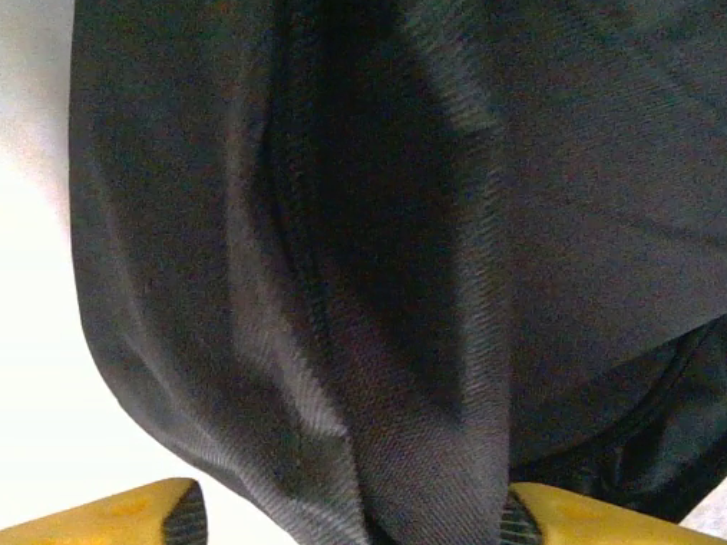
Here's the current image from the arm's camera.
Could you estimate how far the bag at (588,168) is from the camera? It's about 6.5 in away.
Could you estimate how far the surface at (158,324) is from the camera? It's about 4.4 in away.
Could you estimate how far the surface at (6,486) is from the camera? It's about 7.0 in away.
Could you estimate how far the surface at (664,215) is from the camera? It's about 6.8 in away.
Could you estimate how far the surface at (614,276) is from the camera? It's about 7.0 in away.
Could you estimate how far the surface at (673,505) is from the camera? It's about 9.4 in away.
